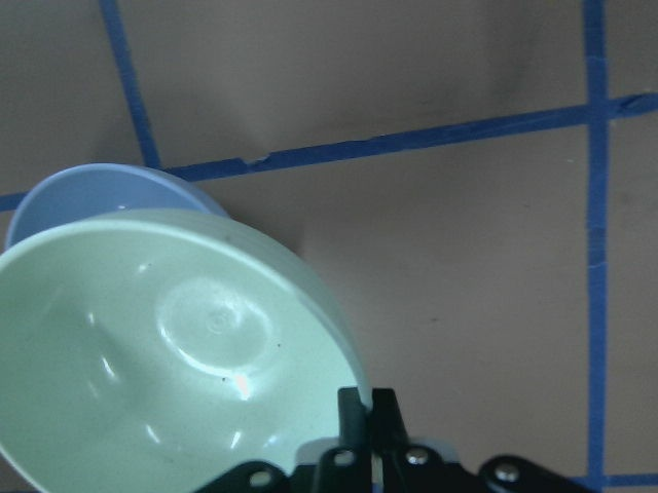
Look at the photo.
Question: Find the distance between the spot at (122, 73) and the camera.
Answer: The spot at (122, 73) sits about 266 mm away.

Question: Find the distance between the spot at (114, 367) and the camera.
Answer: The spot at (114, 367) sits about 195 mm away.

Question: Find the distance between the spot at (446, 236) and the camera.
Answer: The spot at (446, 236) sits about 273 mm away.

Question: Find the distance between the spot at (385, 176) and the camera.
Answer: The spot at (385, 176) sits about 266 mm away.

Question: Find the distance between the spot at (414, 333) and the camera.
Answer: The spot at (414, 333) sits about 295 mm away.

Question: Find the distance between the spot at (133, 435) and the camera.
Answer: The spot at (133, 435) sits about 193 mm away.

